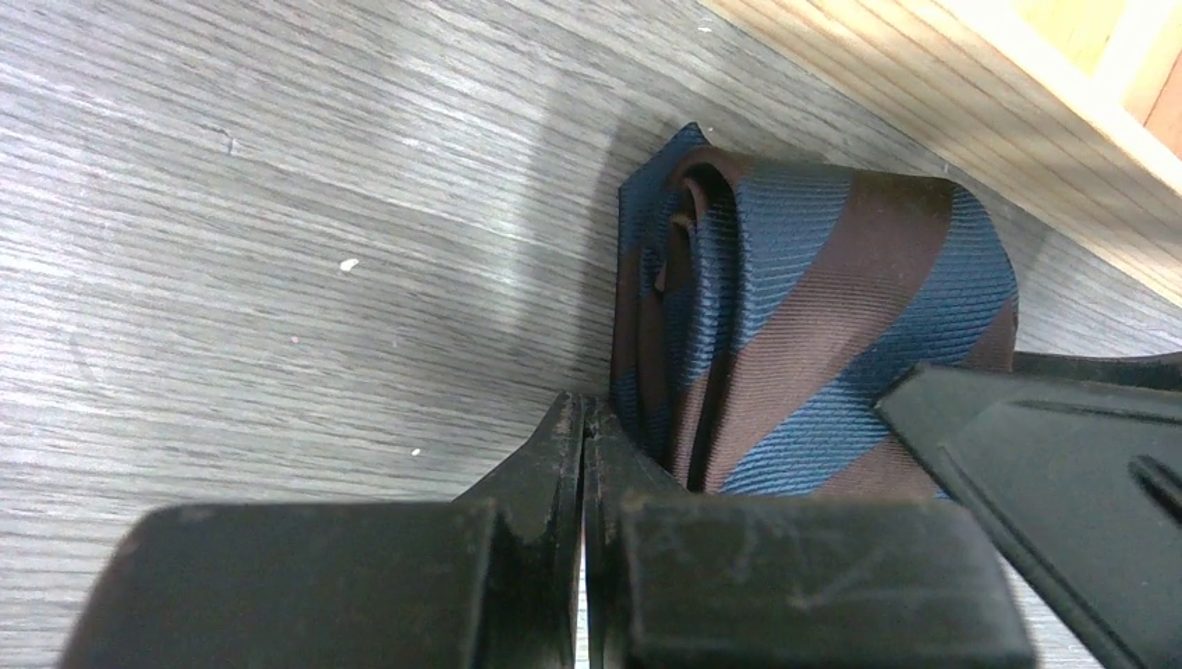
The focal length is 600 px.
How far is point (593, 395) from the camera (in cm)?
15.2
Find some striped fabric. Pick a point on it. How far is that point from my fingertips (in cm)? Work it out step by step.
Where the fingertips would meet: pixel (580, 410), depth ≈ 14.9 cm
Striped fabric: pixel (814, 275), depth ≈ 10.5 cm
Ahead = object depth − fingertip depth = 10.5 − 14.9 = -4.4 cm
Right of the fingertips ≈ 4.2 cm
Down from the fingertips ≈ -2.9 cm
Total distance = √(ahead² + right² + down²) = √((-4.4)² + 4.2² + (-2.9)²) = 6.7 cm
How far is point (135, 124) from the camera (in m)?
0.102
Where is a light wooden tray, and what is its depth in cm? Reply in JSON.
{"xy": [945, 63], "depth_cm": 12.1}
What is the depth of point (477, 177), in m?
0.126
